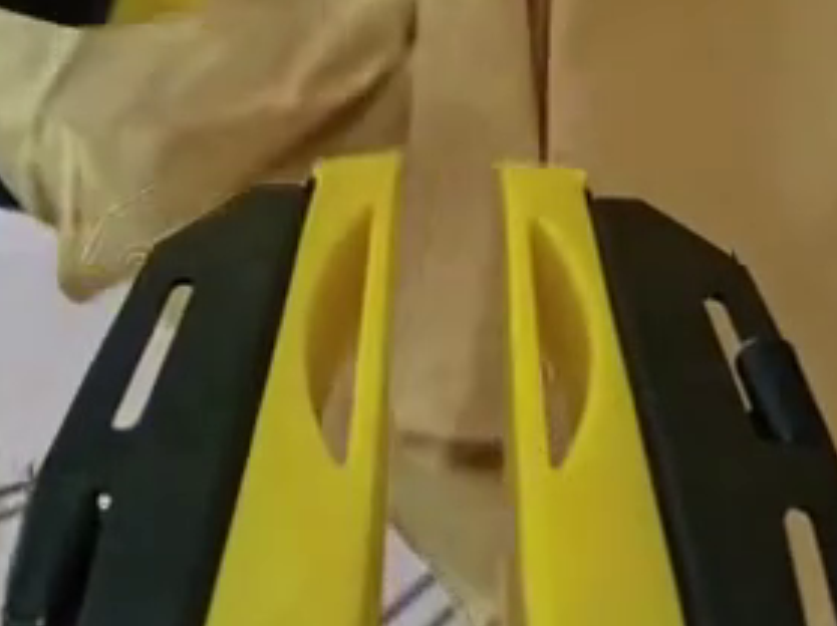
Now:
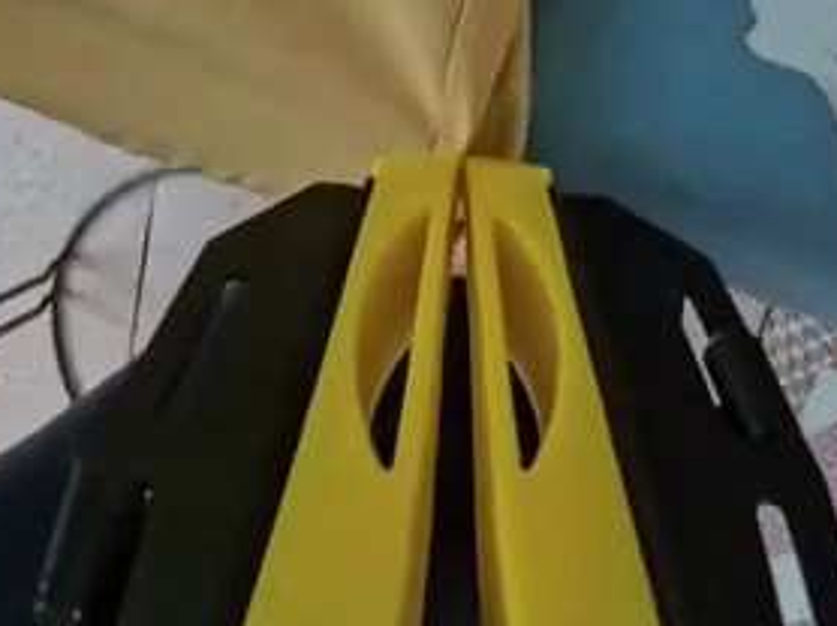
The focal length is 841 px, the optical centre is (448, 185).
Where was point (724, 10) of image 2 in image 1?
out of view
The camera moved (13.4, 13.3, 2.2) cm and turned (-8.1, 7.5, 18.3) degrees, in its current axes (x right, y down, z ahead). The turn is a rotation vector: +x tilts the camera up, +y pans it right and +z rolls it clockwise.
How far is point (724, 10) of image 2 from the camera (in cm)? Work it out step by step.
Same point in image 1: out of view, so can't triangulate
Depth by eye ~ 20.0 cm
